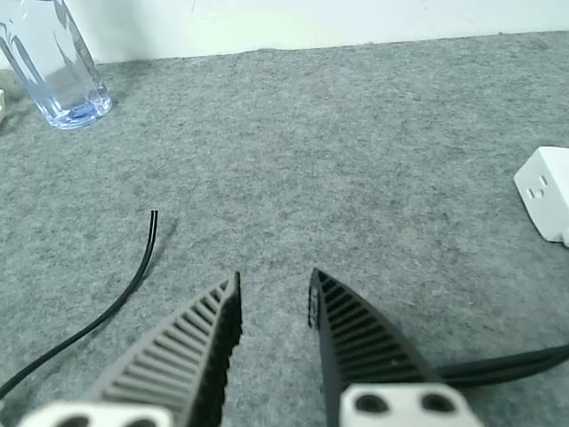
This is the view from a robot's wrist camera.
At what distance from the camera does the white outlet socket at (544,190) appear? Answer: 22.3 centimeters.
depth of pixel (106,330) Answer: 22.0 centimeters.
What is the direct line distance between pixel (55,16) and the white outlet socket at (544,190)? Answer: 36.7 centimeters.
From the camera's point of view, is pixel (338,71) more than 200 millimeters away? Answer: Yes.
